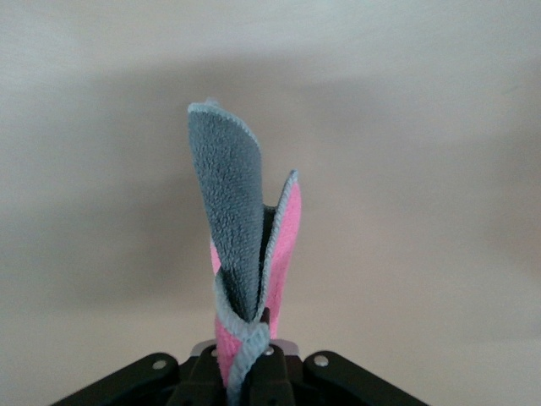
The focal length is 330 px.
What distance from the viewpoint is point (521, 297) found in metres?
0.373

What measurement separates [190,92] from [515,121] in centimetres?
28.3

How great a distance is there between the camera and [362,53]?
0.854 feet

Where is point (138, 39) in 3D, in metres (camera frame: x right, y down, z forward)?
(-0.106, -0.130, 0.256)

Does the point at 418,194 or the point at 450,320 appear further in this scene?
the point at 450,320

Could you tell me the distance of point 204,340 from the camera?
0.402m

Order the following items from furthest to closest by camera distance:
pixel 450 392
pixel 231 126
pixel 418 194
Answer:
pixel 450 392 → pixel 418 194 → pixel 231 126

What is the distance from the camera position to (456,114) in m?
0.281

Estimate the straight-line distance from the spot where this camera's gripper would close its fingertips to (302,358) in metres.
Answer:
0.289

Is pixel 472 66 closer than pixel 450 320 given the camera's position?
Yes

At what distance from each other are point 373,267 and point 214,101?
23.5 centimetres

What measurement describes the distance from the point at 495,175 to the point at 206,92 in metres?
0.277

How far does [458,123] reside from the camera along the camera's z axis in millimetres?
285

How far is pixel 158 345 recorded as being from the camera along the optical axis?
40.7 centimetres

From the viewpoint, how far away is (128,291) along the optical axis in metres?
0.370

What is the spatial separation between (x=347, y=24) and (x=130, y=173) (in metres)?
0.227

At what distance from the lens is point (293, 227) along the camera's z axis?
0.580ft

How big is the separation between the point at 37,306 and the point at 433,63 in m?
0.484

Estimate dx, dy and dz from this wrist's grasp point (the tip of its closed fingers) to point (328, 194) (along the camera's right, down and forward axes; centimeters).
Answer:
(6.4, -7.0, 15.2)

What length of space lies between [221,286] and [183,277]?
25.9 centimetres

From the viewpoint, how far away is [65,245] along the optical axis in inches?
13.50

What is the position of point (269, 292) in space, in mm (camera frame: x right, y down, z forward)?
(-2, 39, 146)

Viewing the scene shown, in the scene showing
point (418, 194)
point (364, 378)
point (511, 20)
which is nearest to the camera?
point (364, 378)

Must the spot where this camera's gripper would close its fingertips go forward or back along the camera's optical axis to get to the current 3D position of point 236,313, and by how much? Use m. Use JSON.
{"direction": "back", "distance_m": 0.046}

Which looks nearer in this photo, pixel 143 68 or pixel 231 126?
pixel 231 126

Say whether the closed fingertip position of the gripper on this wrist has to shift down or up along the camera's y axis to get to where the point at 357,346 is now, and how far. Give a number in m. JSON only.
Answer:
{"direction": "down", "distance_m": 0.118}

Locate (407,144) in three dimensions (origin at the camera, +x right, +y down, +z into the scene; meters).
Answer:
(0.122, -0.054, 0.293)
